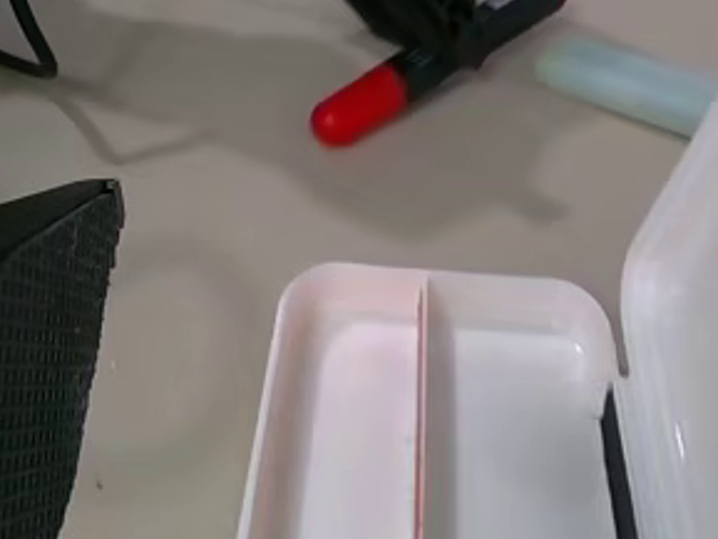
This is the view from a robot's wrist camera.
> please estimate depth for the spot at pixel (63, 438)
8.6 cm
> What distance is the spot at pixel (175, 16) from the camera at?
37.8 cm
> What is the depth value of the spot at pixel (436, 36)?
32.5 cm
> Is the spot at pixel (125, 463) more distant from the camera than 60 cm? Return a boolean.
False
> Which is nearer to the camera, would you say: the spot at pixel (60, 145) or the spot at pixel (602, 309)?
The spot at pixel (602, 309)
